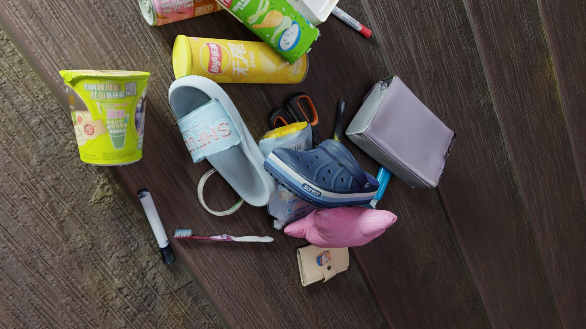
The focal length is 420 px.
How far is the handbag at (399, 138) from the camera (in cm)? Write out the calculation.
Opposite edges: (363, 99), (445, 164)
Actual span across the line of sight ≈ 21.2 cm
Span in pixels = √((445 − 363)² + (164 − 99)²) = 105 px
Distance = focal length × actual span / span in pixels = 420 × 21.2 / 105 = 84.8 cm
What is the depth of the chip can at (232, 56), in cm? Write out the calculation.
Opposite edges: (171, 56), (308, 68)
Actual span across the line of sight ≈ 22.2 cm
Span in pixels = √((308 − 171)² + (68 − 56)²) = 138 px
Distance = focal length × actual span / span in pixels = 420 × 22.2 / 138 = 67.6 cm
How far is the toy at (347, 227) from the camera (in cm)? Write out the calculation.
Opposite edges: (283, 229), (395, 222)
Actual span across the line of sight ≈ 19.5 cm
Span in pixels = √((395 − 283)² + (229 − 222)²) = 112 px
Distance = focal length × actual span / span in pixels = 420 × 19.5 / 112 = 73.1 cm
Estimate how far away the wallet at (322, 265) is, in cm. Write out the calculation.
Opposite edges: (298, 264), (349, 264)
Actual span across the line of sight ≈ 10.3 cm
Span in pixels = 349 − 298 = 51 px
Distance = focal length × actual span / span in pixels = 420 × 10.3 / 51 = 84.8 cm
